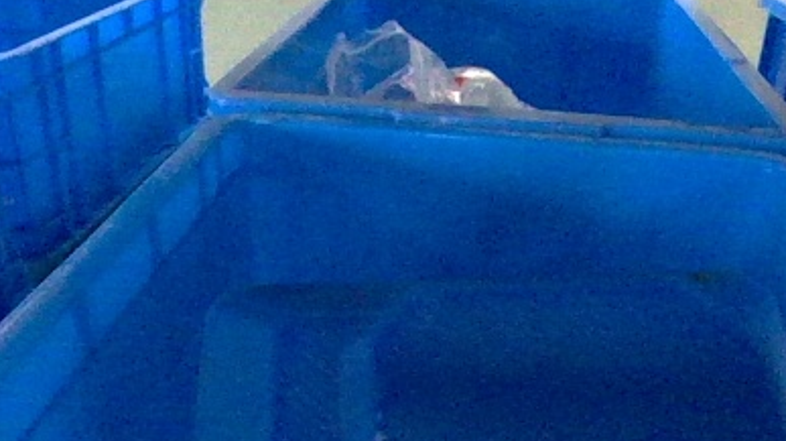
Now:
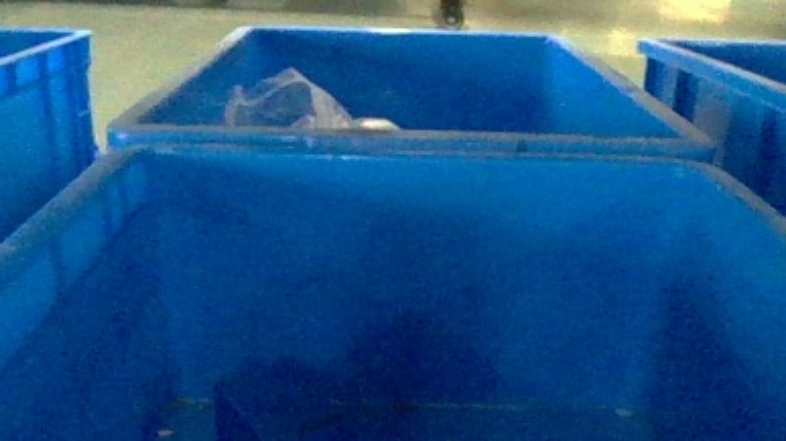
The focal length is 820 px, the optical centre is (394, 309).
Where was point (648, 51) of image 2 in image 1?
[772, 7]
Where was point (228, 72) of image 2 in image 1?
[333, 19]
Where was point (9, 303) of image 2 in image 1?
[110, 281]
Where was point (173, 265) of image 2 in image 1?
[265, 227]
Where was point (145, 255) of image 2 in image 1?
[238, 218]
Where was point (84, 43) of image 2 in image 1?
out of view
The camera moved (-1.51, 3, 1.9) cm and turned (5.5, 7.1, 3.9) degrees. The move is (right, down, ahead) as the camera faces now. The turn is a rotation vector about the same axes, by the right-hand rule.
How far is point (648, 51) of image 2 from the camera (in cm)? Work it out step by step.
In image 1: (772, 7)
Lens distortion: small
With the camera's turn undone = (772, 7) rotated by (-5.5, -7.1, -3.9) degrees = (629, 85)
Shift in y = 85 − 51 = 34 px
Pixels from centre = 85 − 309 = -224 px
Depth = (focal length × move down − pixels from centre × move ahead) ÷ shift = (820 × 3 − (-224) × 1.9) ÷ 34 = (2460 − (-425.6)) ÷ 34 = 2885.6 ÷ 34 = 84.9 cm
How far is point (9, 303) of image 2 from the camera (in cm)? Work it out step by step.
In image 1: (110, 281)
Lens distortion: small
With the camera's turn undone = (110, 281) rotated by (-5.5, -7.1, -3.9) degrees = (-9, 385)
Shift in y = 385 − 303 = 82 px
Pixels from centre = 385 − 309 = 76 px
Depth = (focal length × move down − pixels from centre × move ahead) ÷ shift = (820 × 3 − 76 × 1.9) ÷ 82 = (2460 − 144.4) ÷ 82 = 2315.6 ÷ 82 = 28.2 cm
